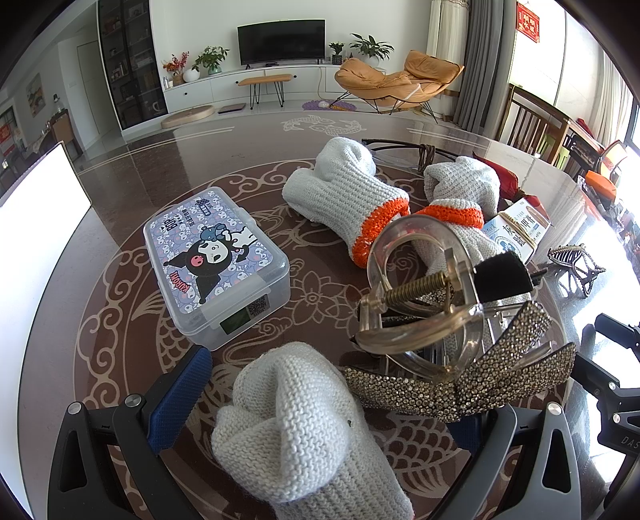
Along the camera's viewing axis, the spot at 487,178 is 5.8in out.
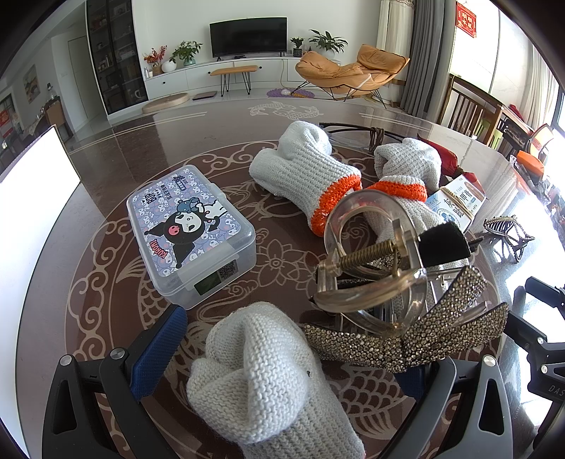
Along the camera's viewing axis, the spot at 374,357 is 2.6in out.
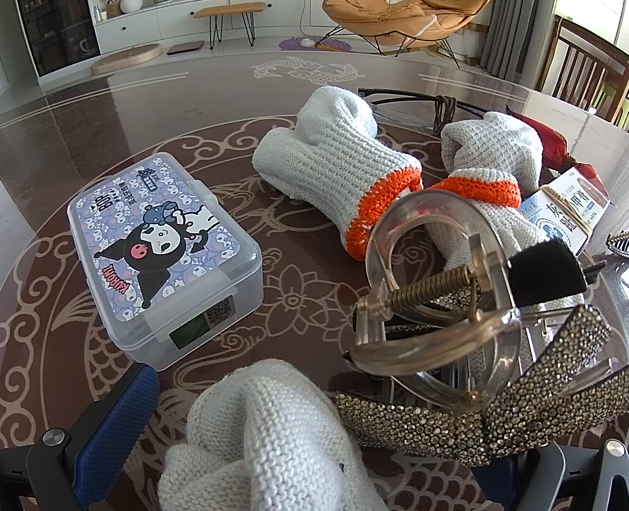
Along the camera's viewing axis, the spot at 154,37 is 73.0in out.
